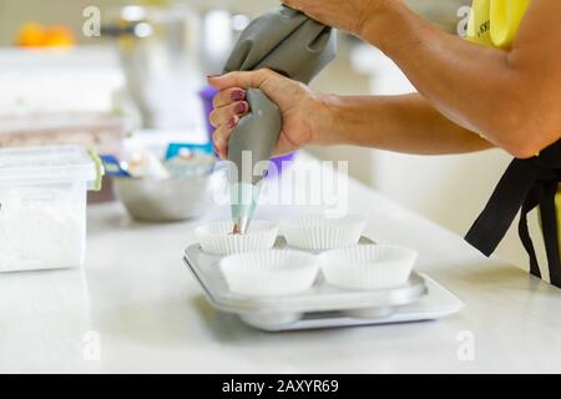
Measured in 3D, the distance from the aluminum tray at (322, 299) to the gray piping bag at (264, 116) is 1.0 feet.
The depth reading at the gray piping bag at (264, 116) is 5.1 feet.
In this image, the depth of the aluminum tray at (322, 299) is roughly 4.3 feet.
